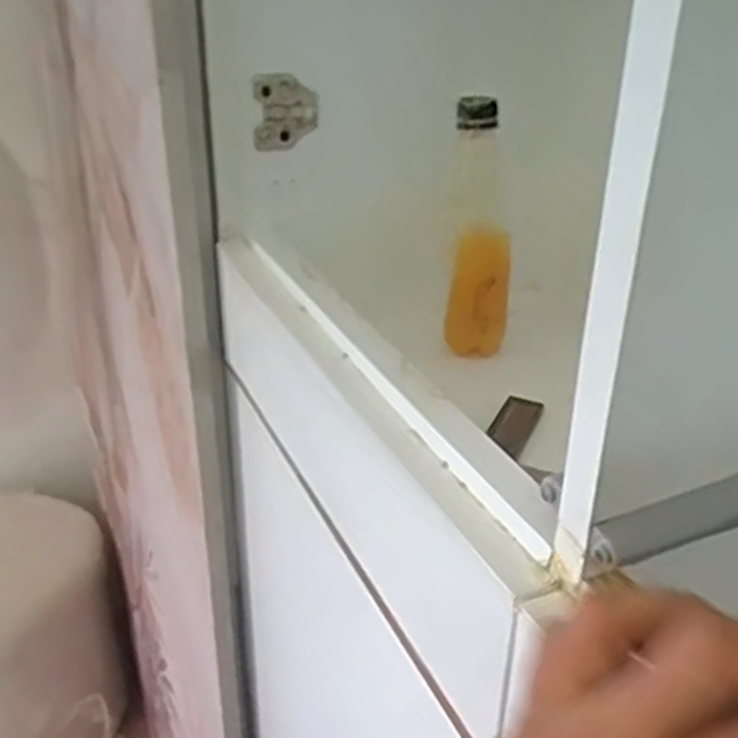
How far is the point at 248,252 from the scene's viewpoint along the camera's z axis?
0.670 m

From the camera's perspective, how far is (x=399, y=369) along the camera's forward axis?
47.9cm

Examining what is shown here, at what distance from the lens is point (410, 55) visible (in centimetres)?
61.7

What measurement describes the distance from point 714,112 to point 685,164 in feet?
0.055

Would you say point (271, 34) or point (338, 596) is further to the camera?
point (338, 596)

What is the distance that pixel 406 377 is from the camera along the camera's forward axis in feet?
1.550

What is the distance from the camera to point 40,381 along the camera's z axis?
1.404 meters

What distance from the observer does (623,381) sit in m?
0.292

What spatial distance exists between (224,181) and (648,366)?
45.0 centimetres

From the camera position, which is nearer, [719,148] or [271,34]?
[719,148]

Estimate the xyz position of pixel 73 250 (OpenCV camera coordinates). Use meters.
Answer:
(-0.420, -0.168, 1.226)

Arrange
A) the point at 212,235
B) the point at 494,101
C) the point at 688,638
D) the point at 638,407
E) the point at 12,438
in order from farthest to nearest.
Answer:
the point at 12,438 > the point at 212,235 > the point at 494,101 > the point at 638,407 > the point at 688,638

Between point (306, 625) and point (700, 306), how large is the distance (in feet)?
2.212

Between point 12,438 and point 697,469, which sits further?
point 12,438

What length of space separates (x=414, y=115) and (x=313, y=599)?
0.491 metres

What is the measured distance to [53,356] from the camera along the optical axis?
1367 mm

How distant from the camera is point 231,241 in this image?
679 millimetres

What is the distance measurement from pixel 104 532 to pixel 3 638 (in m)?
0.259

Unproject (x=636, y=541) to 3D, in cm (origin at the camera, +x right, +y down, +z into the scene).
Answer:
(9.8, 6.3, 31.5)

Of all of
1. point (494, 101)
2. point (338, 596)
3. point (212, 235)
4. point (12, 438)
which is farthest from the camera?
point (12, 438)

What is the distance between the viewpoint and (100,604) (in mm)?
1637

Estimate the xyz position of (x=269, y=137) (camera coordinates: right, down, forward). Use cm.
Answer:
(-7.3, -17.1, 63.8)

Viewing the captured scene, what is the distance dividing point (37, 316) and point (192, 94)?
2.445ft
